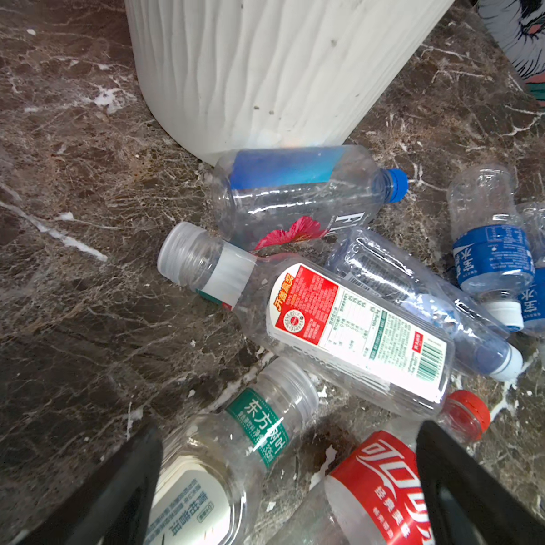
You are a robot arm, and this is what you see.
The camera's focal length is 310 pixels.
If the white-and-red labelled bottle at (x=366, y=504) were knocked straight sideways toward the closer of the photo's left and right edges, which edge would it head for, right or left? right
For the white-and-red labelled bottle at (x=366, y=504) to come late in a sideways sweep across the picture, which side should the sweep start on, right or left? left
